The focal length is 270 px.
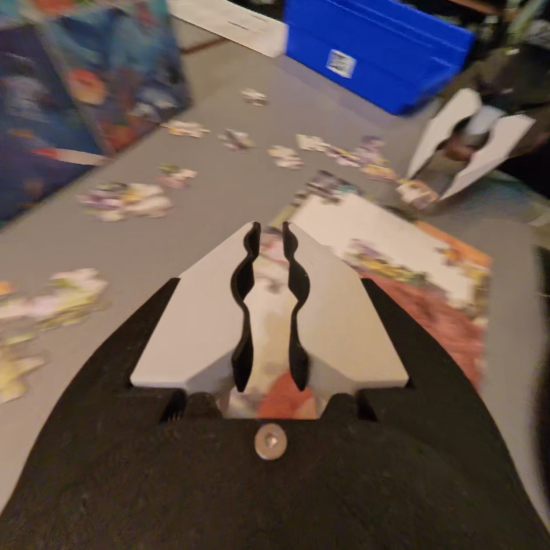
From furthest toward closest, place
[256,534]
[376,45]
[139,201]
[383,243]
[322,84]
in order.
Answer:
1. [322,84]
2. [376,45]
3. [383,243]
4. [139,201]
5. [256,534]

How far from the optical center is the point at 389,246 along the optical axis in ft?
0.93

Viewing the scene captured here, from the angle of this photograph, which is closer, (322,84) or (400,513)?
(400,513)

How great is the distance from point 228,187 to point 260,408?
209mm

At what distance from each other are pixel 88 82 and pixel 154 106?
0.08 meters

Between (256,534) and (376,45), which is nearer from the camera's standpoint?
(256,534)

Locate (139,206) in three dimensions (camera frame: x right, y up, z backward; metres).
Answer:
(-0.125, 0.065, -0.248)

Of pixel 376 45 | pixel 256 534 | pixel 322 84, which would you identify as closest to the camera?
pixel 256 534

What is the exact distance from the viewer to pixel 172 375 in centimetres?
6.7

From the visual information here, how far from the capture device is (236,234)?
0.12m

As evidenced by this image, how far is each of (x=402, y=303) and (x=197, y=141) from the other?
11.21 inches

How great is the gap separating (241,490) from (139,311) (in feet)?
0.19

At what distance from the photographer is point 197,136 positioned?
0.32m

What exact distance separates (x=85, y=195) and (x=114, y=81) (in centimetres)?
11.6

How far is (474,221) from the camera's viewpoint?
1.100 ft

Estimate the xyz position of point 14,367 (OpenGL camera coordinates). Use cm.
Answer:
(-15.5, -5.3, -16.8)

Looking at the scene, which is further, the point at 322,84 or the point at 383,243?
the point at 322,84

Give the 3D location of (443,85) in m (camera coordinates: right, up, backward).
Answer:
(0.320, 0.361, -0.491)

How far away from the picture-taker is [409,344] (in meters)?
0.07

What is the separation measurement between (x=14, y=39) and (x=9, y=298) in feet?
0.60

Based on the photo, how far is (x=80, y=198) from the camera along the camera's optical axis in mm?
241

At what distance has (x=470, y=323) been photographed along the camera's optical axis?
0.825 ft

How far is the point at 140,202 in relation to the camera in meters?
0.25
